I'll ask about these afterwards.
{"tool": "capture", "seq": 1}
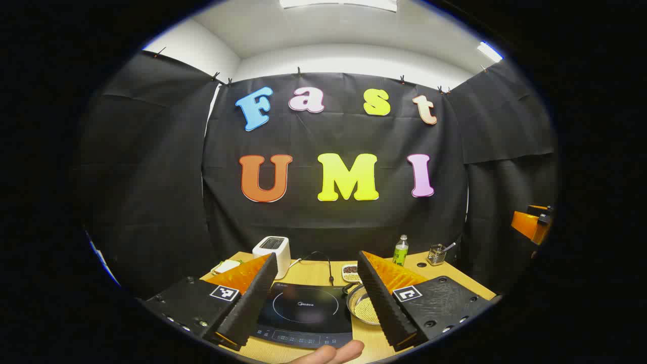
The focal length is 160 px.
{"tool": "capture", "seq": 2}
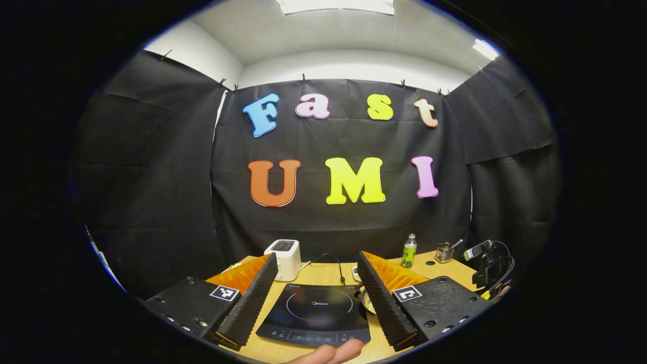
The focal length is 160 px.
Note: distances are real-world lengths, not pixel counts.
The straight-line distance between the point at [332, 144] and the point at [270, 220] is 0.603m.
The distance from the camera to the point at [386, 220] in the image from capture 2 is 0.827m.
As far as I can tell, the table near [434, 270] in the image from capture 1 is 0.471m from the camera.
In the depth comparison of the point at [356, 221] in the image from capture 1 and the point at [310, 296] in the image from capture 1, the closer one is the point at [310, 296] in the image from capture 1.
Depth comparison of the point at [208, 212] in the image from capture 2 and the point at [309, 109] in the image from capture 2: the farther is the point at [309, 109] in the image from capture 2.
